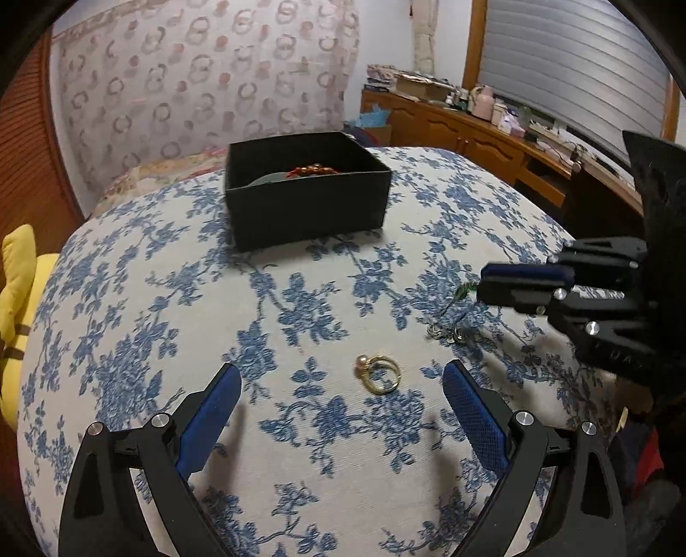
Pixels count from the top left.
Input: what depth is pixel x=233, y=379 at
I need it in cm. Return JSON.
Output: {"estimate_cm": 11}
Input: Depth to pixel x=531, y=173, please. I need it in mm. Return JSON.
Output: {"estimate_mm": 957}
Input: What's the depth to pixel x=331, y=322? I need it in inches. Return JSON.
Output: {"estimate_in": 6}
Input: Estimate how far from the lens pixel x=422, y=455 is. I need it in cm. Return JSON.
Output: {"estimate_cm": 11}
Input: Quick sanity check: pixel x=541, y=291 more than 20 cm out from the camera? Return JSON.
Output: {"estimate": false}
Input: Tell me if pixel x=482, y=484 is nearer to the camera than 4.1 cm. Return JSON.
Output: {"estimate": false}
